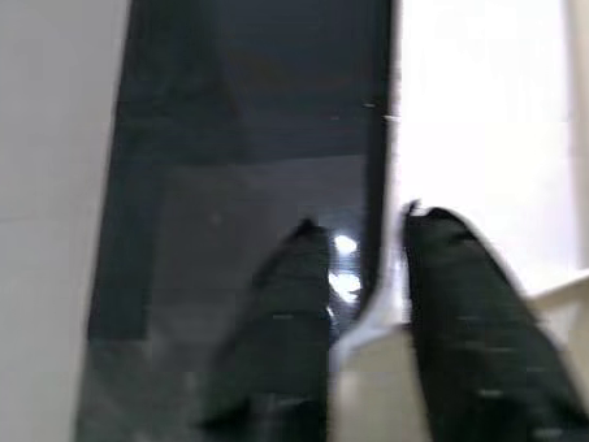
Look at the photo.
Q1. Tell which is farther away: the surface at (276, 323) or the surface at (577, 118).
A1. the surface at (577, 118)

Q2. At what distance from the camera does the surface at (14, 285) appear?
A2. 0.862 meters

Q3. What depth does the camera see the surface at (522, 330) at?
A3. 0.065 meters

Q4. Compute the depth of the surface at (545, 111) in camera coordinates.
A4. 0.184 meters

